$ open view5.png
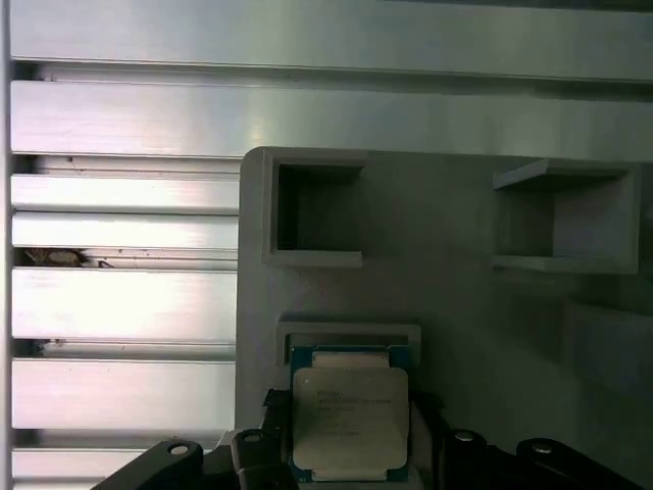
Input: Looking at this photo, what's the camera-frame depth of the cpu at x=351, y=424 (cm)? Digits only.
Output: 14.2
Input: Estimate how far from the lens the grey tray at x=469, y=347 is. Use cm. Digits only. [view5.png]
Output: 17.3
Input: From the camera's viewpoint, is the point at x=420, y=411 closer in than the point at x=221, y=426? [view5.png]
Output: yes
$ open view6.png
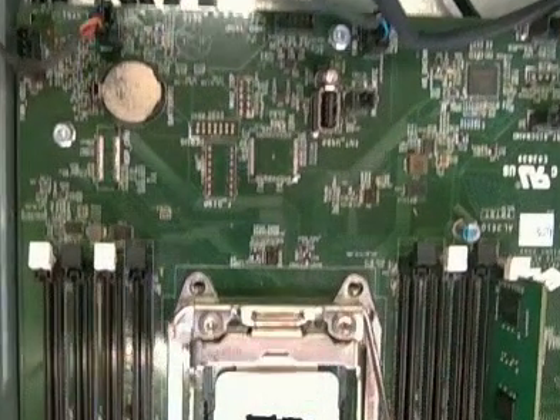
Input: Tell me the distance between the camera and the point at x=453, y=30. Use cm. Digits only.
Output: 19.6
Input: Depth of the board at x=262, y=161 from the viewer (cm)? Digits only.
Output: 19.9
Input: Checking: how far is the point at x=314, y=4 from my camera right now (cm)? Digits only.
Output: 21.2
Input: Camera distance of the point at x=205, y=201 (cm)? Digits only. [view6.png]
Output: 19.8
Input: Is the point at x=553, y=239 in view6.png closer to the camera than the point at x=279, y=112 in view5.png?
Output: no
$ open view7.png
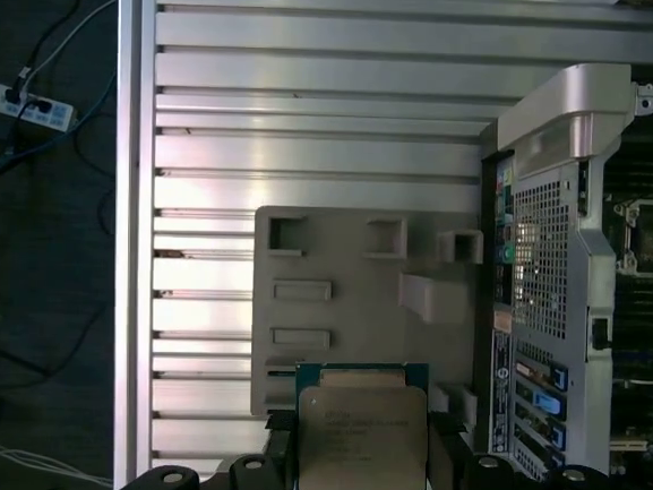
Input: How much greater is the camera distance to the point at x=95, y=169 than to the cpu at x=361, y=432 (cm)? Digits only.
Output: 111.4
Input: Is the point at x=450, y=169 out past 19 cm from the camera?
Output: yes
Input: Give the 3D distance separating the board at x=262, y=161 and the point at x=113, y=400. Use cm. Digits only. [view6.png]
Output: 10.0
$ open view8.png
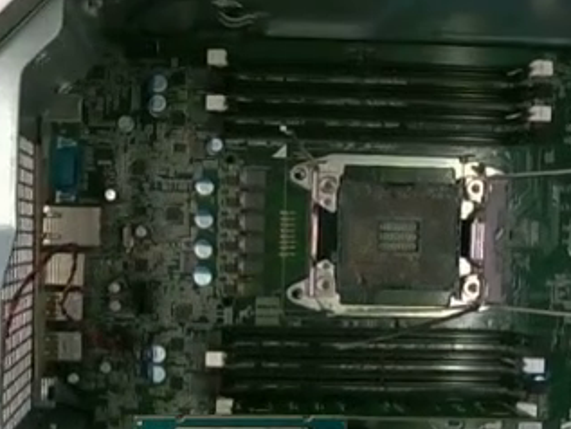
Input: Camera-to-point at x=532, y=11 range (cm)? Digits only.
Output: 31.4
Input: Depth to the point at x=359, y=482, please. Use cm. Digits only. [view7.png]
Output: 14.0
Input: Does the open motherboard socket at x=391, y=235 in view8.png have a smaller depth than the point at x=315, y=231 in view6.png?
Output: no
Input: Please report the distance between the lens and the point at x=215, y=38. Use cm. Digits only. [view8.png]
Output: 33.7
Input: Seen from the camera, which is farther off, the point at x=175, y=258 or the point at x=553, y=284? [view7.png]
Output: point at x=175, y=258
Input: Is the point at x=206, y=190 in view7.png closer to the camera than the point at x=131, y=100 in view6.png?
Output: no
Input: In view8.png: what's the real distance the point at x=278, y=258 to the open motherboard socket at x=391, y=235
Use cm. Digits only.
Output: 5.5
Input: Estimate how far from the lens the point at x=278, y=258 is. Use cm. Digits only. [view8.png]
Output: 34.1
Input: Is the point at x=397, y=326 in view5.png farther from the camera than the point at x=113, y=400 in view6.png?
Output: no
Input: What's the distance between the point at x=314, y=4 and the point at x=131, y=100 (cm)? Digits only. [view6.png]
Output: 7.7
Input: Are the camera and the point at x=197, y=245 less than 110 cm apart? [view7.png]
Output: yes
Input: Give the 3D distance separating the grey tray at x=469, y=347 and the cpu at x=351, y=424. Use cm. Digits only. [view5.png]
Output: 6.4
